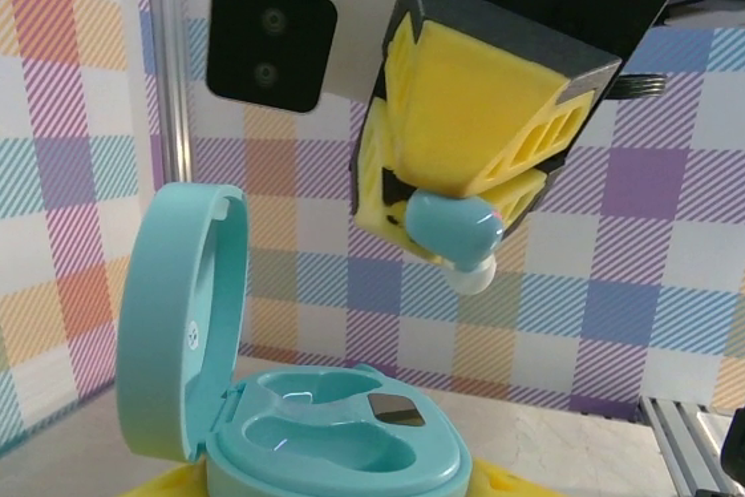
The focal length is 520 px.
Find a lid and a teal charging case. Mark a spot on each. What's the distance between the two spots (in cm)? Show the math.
Lid: pixel (178, 348), depth ≈ 6.4 cm
Teal charging case: pixel (337, 468), depth ≈ 6.5 cm
Gap in the image plane ≈ 2.5 cm
Depth gap = 6.5 - 6.4 = 0.1 cm
Straight-line distance = √(gap in the image plane² + depth gap²) = √(2.5² + 0.1²) = 2.5 cm
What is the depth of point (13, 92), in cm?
58.9
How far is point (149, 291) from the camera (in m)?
0.063
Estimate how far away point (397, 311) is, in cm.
82.4
